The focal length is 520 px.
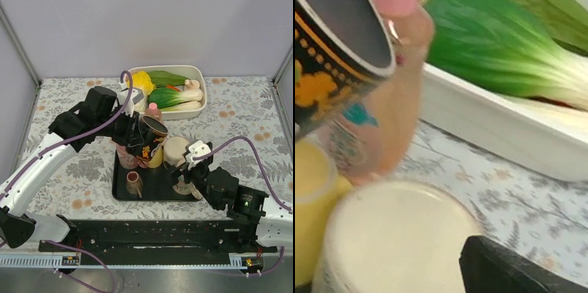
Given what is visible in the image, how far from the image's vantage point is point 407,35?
13.78 inches

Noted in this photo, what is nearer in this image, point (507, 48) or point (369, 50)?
point (369, 50)

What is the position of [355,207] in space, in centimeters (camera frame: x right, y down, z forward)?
(-5.3, 3.8, 31.8)

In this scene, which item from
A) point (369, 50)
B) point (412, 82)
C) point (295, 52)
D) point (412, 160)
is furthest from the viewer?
point (412, 160)

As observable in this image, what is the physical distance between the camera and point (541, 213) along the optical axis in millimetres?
506

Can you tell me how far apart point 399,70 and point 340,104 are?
0.160m

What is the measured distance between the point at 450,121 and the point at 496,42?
0.083 meters

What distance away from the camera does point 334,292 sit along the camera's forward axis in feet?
0.961

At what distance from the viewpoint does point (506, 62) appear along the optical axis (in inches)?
20.53

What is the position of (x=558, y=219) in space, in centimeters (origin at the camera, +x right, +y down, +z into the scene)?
(10.2, 6.8, 50.6)

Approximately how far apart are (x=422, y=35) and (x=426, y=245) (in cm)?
13.8

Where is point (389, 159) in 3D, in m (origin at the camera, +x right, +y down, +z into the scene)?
(-0.043, 0.011, 0.427)

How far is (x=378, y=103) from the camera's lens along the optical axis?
0.383 meters

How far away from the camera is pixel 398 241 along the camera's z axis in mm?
311

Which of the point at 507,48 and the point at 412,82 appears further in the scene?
the point at 507,48

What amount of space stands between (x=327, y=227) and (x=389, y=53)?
0.130 metres

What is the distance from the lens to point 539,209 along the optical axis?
1.666 ft

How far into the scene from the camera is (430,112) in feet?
1.687

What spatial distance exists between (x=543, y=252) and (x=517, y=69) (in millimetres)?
171

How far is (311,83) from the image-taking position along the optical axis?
18.6cm

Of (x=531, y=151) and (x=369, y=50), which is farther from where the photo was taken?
(x=531, y=151)

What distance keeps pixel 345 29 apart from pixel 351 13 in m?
0.021

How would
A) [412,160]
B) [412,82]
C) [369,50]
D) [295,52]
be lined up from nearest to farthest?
1. [295,52]
2. [369,50]
3. [412,82]
4. [412,160]
